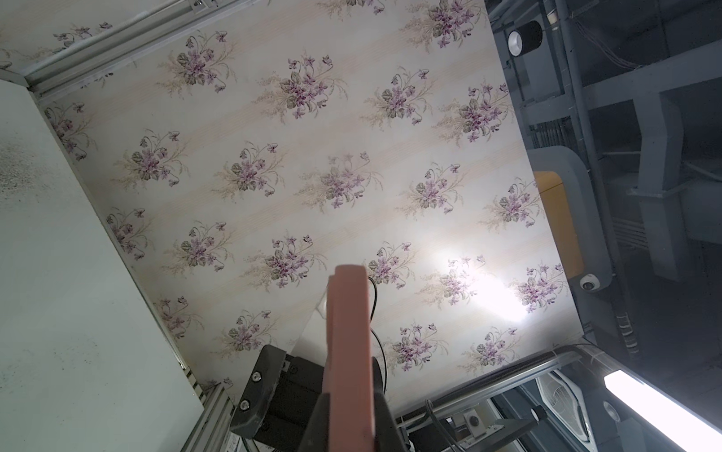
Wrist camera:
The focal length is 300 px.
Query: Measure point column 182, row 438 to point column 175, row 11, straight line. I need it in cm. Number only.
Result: 79.8
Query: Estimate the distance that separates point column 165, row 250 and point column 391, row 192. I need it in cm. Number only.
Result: 55.6
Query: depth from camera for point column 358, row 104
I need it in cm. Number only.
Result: 70.6
